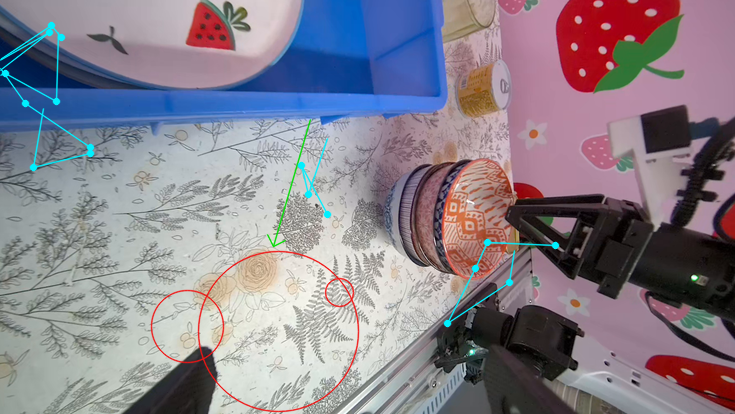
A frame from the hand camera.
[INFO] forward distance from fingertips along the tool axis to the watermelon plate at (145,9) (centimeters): 15.7
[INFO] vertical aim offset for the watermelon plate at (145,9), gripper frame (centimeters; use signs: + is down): -11.1
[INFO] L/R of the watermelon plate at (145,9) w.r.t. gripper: left
